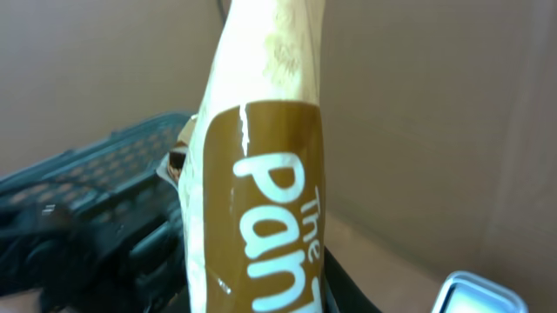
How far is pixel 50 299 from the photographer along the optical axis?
250 millimetres

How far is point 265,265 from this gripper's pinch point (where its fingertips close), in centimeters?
3.5

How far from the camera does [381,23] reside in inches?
15.26

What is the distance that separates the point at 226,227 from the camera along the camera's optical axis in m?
0.064

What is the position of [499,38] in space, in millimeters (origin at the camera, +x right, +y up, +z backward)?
(231, 121, -290)

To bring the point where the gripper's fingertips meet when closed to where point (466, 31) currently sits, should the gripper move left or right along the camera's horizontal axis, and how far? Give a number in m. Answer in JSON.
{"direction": "right", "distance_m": 0.211}

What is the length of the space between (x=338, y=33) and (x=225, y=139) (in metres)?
0.451

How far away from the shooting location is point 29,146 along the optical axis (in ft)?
2.309

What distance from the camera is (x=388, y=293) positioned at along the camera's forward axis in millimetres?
495

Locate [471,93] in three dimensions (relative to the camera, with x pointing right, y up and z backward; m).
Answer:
(0.232, 0.074, -0.333)

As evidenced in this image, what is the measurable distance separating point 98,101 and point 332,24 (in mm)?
643

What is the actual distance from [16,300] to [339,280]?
29.7 centimetres

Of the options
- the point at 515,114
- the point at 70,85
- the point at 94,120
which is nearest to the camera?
the point at 515,114

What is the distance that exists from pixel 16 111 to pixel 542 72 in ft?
3.166

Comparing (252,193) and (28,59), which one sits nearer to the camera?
(252,193)

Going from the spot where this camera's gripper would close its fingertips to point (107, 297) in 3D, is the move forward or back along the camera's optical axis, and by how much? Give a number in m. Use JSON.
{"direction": "forward", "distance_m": 0.192}

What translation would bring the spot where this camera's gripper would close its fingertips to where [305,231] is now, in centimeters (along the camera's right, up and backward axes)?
(0.7, 1.7, 3.1)

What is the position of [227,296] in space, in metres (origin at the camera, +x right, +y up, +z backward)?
(-0.011, -0.031, -0.062)

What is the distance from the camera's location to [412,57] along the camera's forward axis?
1.222 ft

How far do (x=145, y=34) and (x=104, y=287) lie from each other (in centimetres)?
68.7

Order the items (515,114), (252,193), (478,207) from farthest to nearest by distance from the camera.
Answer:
(478,207) > (515,114) > (252,193)

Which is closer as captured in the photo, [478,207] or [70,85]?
[478,207]

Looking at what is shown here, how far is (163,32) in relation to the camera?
78.0 cm

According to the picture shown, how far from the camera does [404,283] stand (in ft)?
1.658

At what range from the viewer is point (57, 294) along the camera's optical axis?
0.252m

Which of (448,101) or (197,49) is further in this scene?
(197,49)

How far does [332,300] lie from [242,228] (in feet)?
0.081
